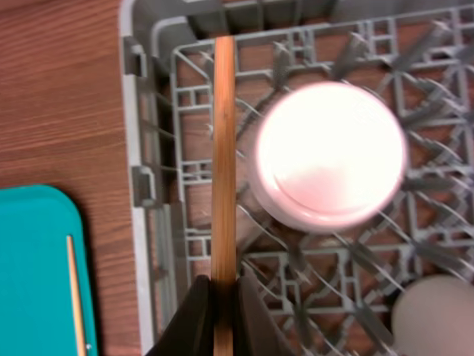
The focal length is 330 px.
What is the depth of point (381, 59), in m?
0.282
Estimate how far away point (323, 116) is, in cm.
21.5
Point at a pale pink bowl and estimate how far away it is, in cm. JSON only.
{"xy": [328, 158], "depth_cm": 21.5}
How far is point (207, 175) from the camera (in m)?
0.313
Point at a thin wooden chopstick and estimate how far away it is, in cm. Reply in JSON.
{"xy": [75, 295], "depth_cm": 33.0}
